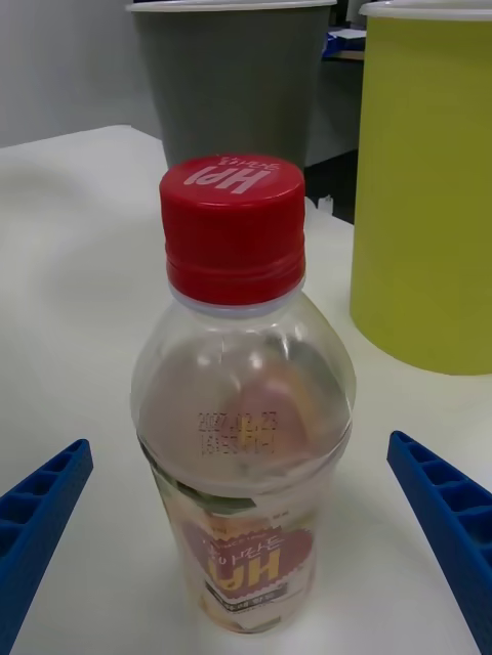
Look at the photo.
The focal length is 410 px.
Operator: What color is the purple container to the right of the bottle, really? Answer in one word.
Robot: Yellow-green
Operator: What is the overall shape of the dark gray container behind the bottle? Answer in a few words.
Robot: A round, tapered cup shape
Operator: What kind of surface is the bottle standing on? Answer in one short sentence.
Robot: The bottle is standing on a smooth white tabletop.
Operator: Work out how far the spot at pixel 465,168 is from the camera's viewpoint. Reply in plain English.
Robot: The scene depth at the spot at pixel 465,168 is 0.221 m.
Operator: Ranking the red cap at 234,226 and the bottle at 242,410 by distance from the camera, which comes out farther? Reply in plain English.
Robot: Between the red cap at 234,226 and the bottle at 242,410, the object deeper in the scene is the bottle.
